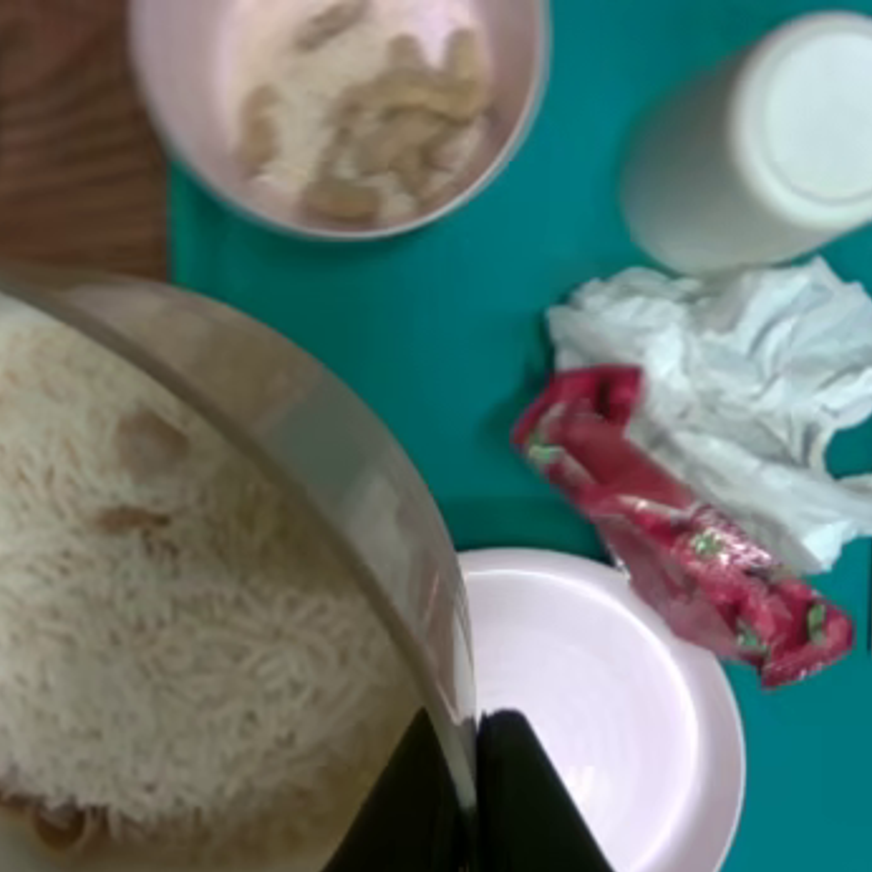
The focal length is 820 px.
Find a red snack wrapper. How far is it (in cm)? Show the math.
Location: (711, 580)
Edges: (554, 381), (802, 676)
Size in the image = sqrt((802 - 554)**2 + (676 - 381)**2) = 385 px
Real size ~ 12.5 cm
Distance = focal length * real size / size in the image = 820 * 12.5 / 385 = 26.6 cm
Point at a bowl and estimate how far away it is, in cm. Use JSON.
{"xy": [202, 41], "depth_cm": 26.2}
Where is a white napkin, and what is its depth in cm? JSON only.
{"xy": [774, 356], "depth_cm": 28.0}
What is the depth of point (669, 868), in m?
0.330
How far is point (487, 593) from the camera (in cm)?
31.1
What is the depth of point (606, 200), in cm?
29.4
